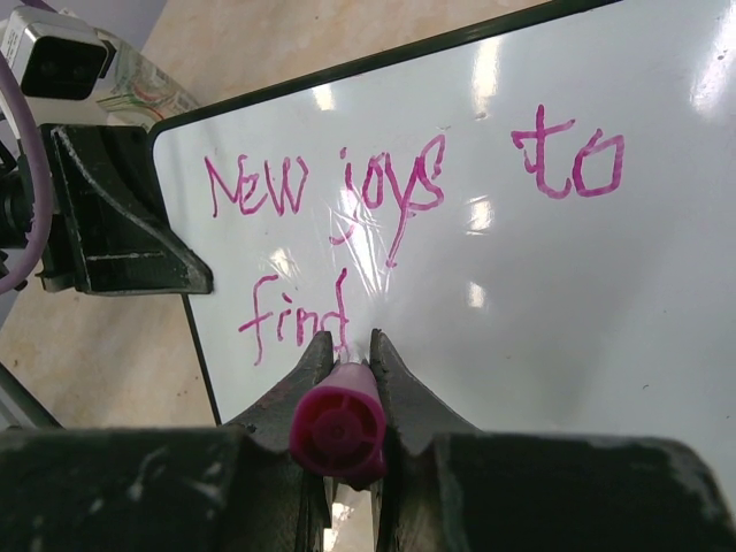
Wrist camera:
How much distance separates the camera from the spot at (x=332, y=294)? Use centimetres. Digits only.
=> 22.0
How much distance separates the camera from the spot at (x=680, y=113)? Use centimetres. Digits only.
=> 13.5
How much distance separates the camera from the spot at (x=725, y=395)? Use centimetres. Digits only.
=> 15.2
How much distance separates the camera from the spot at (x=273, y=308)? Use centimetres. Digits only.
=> 24.4
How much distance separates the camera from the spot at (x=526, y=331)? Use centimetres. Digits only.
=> 17.8
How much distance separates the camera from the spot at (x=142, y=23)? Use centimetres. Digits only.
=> 66.4
